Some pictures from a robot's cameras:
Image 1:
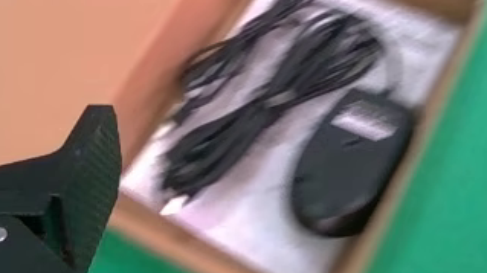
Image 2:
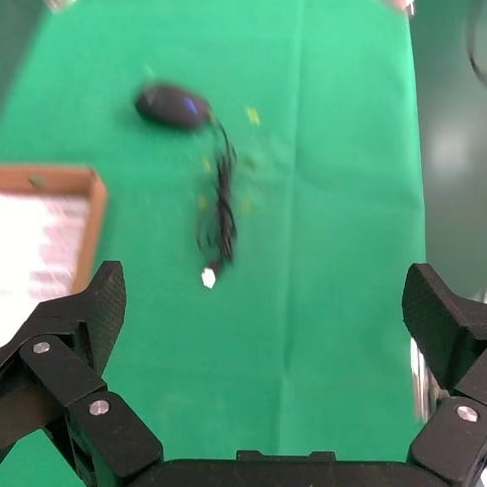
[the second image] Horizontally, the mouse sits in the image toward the left.
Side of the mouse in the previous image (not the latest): right.
